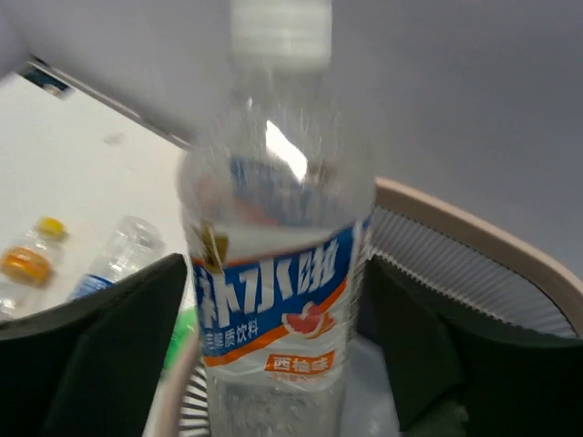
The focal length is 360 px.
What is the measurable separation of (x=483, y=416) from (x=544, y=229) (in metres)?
0.409

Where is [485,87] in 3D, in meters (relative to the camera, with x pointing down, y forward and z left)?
(-0.120, 0.312, -0.172)

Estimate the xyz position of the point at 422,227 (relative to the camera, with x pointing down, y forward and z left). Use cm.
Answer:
(0.2, 28.0, -10.3)

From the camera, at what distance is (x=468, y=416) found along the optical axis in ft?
0.230

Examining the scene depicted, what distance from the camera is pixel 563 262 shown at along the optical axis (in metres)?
0.413

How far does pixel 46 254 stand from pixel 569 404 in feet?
1.956

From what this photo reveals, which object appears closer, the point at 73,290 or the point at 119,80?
the point at 73,290

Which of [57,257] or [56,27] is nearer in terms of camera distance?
[57,257]

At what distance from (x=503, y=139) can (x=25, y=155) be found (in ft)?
2.338

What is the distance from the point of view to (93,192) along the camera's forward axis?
1.904ft

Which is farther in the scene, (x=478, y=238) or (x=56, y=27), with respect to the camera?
(x=56, y=27)

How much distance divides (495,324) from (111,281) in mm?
481

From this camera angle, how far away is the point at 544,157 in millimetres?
332

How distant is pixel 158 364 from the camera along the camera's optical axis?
0.402 feet

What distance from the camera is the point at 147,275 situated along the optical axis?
11.7cm

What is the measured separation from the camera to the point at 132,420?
10.4cm

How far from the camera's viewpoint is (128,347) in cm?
10.1
